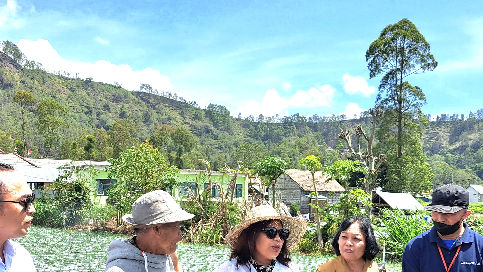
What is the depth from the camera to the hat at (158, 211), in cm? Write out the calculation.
Edges: (123, 220), (184, 210)
Physical span across the view ≈ 25.7 cm
Apparent span = √((184 − 123)² + (220 − 210)²) = 62 px
Focal length ≈ 560 px
Depth = focal length × physical span ÷ apparent span = 560 × 25.7 ÷ 62 = 232.1 cm
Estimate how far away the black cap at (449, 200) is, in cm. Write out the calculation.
Edges: (424, 206), (468, 206)
Physical span across the view ≈ 21.1 cm
Apparent span = 468 − 424 = 44 px
Depth = focal length × physical span ÷ apparent span = 560 × 21.1 ÷ 44 = 268.5 cm
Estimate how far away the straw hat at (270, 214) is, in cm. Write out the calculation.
Edges: (228, 231), (305, 231)
Physical span across the view ≈ 34.3 cm
Apparent span = 305 − 228 = 77 px
Depth = focal length × physical span ÷ apparent span = 560 × 34.3 ÷ 77 = 249.5 cm
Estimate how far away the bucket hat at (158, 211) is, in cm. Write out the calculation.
Edges: (123, 220), (184, 210)
Physical span across the view ≈ 25.9 cm
Apparent span = √((184 − 123)² + (220 − 210)²) = 62 px
Depth = focal length × physical span ÷ apparent span = 560 × 25.9 ÷ 62 = 233.9 cm
